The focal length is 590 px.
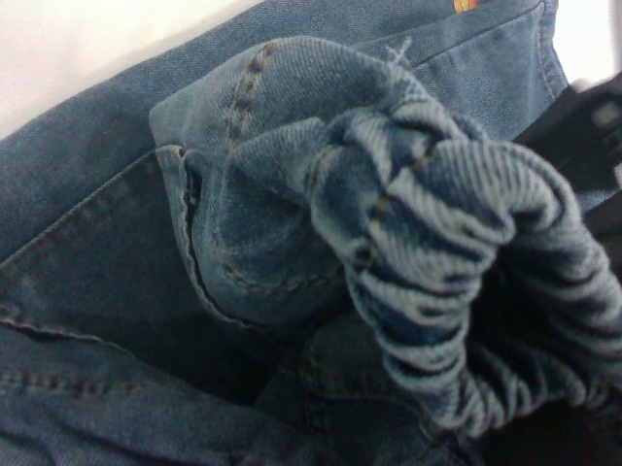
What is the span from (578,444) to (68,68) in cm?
24.5

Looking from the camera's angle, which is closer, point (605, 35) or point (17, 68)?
point (17, 68)

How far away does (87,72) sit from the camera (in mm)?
260

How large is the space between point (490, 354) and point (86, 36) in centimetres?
22.4

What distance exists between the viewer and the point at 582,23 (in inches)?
19.92

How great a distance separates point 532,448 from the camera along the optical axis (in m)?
0.083

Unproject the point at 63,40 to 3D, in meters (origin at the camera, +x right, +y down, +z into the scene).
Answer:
(-0.108, -0.085, 0.255)

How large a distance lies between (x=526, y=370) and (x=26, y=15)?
0.786 feet

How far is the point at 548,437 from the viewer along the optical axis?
86mm

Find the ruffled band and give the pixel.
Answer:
[466, 292]

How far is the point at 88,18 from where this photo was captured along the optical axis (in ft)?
0.859

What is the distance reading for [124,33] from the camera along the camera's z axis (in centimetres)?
27.1

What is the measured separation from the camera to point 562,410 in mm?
95

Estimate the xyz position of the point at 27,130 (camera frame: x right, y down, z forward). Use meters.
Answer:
(-0.116, -0.044, 0.241)

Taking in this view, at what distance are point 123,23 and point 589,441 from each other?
0.846 ft

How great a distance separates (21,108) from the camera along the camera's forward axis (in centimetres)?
24.4

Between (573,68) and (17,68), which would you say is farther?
(573,68)
